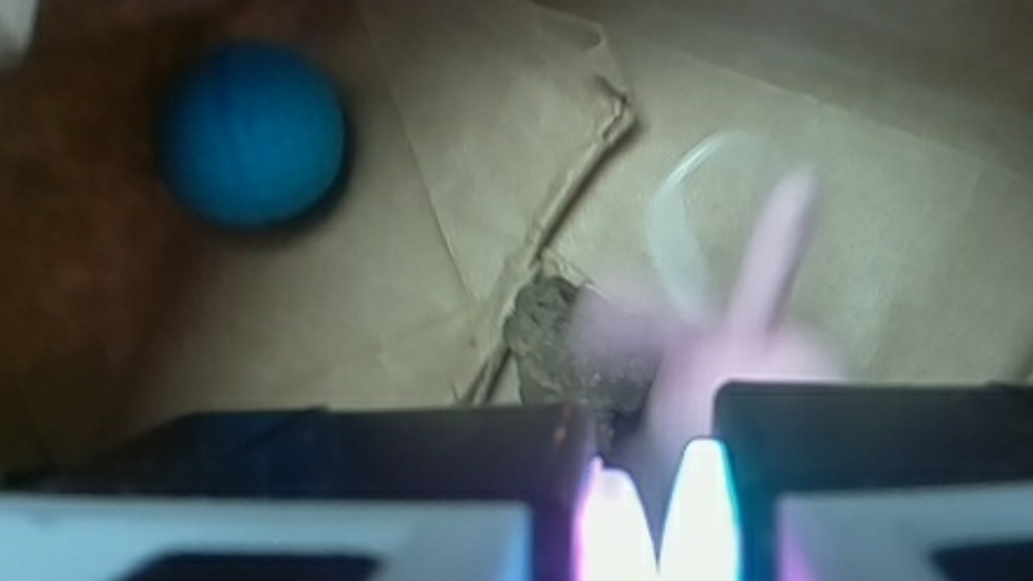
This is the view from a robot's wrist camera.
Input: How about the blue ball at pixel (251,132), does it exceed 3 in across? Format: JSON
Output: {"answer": false}
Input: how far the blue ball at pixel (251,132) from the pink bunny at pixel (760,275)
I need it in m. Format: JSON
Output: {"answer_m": 0.112}
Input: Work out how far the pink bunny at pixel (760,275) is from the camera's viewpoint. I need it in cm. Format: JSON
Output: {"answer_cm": 17.3}
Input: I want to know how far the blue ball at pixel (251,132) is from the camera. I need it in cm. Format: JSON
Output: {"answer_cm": 15.6}
